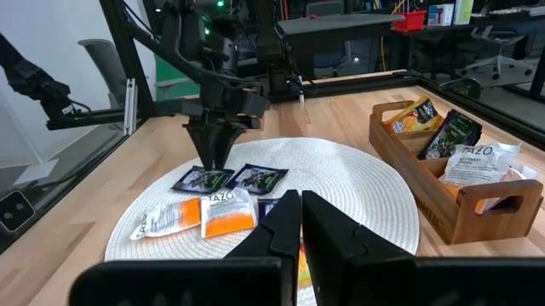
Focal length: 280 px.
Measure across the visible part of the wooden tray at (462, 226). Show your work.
True span ≈ 24.2 cm
Edges: (369, 133), (526, 234)
Apparent span = sqrt((526 - 369)^2 + (234 - 133)^2) = 187 px
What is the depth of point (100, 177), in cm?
48.3
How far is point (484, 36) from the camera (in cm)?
334.3
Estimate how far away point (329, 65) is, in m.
3.298
